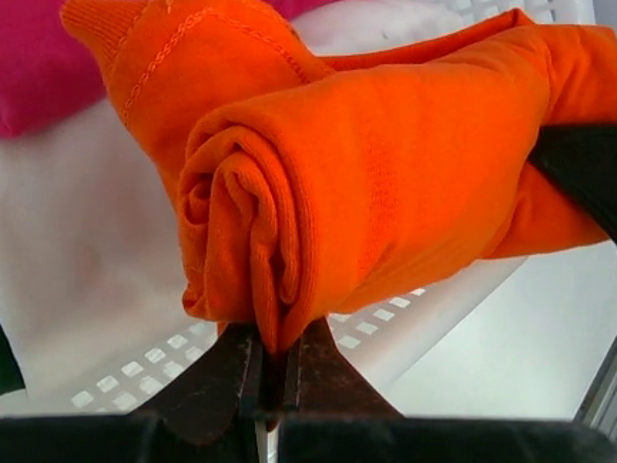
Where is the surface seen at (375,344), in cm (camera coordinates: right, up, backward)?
(2.5, -4.2, -21.0)

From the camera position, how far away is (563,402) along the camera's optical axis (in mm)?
515

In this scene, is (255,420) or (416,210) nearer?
(255,420)

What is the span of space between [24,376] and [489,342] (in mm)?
347

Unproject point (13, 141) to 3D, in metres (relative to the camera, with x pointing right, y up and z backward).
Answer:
(-0.090, 0.028, -0.169)

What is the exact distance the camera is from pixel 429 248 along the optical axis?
0.147 meters

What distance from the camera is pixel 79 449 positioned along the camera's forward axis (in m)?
0.033

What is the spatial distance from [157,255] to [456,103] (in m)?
0.117

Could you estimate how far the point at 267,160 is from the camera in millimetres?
102

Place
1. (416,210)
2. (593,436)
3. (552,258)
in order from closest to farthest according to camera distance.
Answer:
(593,436) → (416,210) → (552,258)

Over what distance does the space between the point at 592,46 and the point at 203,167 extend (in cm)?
16.6

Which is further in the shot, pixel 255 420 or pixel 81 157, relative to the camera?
pixel 81 157

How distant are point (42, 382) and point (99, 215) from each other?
56 millimetres

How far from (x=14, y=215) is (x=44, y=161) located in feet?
0.064

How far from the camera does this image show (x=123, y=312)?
196 mm

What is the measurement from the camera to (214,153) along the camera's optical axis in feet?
0.348

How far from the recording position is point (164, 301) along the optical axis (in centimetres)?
20.7

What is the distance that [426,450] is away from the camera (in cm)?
3.3

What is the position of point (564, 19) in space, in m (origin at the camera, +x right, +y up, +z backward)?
(0.132, 0.110, -0.290)

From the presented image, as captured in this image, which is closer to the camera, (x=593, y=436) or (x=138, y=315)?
(x=593, y=436)

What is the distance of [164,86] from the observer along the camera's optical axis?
11.5 centimetres

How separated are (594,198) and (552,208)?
16mm

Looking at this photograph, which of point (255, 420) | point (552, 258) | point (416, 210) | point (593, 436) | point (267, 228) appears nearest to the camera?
point (593, 436)
